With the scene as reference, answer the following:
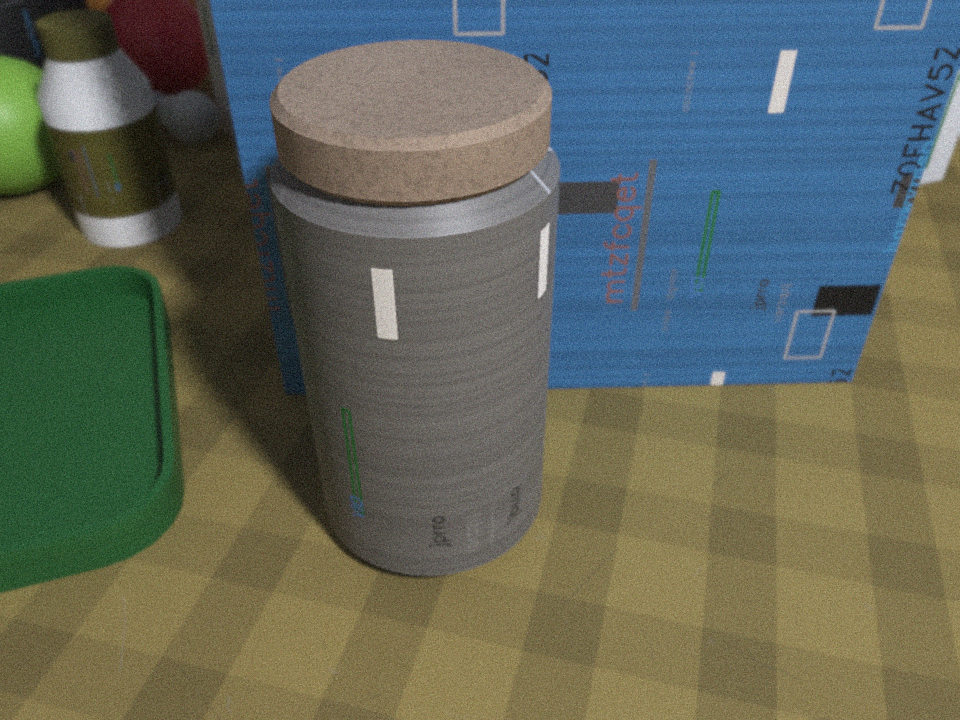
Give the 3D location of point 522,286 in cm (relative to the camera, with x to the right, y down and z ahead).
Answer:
(1.0, -1.7, 19.8)

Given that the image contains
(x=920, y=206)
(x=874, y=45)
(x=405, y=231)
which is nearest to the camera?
(x=405, y=231)

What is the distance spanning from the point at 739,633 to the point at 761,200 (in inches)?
5.25

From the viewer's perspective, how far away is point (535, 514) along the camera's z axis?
262mm

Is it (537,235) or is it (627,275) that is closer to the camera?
(537,235)

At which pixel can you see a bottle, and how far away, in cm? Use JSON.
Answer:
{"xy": [105, 132], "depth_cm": 37.1}

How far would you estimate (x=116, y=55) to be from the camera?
1.212 ft

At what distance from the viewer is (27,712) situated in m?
0.221

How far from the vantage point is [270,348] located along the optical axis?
0.341 metres

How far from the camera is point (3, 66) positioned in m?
0.414

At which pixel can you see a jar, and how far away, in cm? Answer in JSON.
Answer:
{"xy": [421, 291], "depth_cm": 18.6}

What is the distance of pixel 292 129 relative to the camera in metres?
0.177

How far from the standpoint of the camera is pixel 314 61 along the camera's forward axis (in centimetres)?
20.3

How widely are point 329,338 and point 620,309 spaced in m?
0.129

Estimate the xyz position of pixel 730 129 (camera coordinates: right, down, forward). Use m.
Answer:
(0.076, -0.070, 0.258)

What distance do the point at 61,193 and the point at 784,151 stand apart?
1.192 ft

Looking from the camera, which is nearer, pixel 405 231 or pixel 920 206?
pixel 405 231

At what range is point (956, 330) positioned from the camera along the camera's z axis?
34.9 centimetres

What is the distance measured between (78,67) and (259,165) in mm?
155
